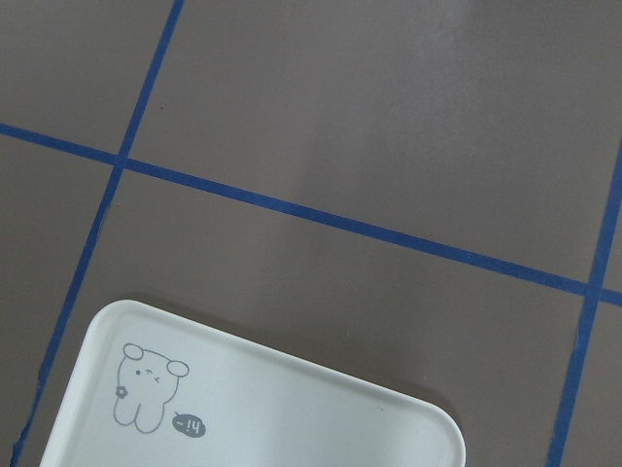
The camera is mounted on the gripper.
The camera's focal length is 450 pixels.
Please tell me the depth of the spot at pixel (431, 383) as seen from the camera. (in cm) 34.2
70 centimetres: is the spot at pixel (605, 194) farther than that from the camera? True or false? false
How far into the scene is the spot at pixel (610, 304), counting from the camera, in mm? 334
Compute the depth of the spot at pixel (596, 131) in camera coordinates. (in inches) 14.0
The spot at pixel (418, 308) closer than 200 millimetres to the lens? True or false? false
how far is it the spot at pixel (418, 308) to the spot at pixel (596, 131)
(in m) 0.199
